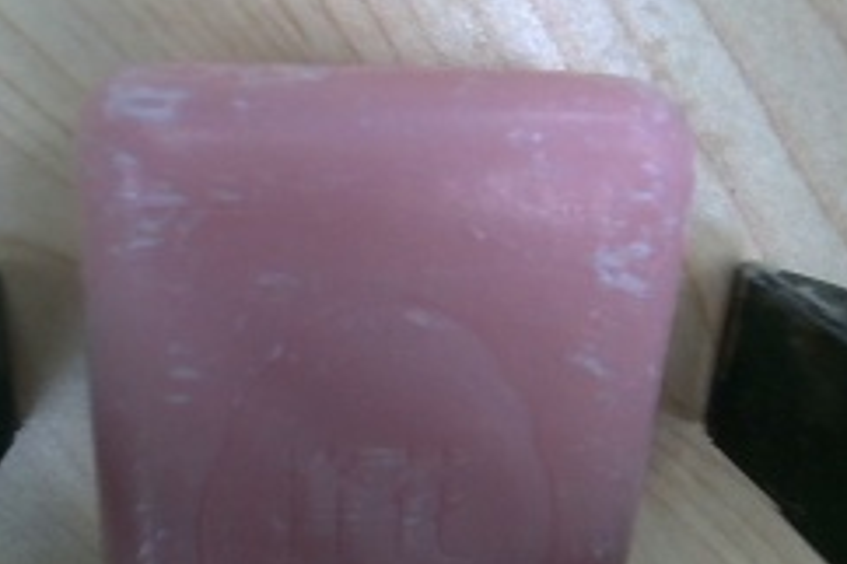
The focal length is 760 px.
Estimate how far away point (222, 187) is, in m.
0.057
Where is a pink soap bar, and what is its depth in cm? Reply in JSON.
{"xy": [383, 239], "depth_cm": 5.8}
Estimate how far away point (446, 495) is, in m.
0.064
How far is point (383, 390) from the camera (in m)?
0.061
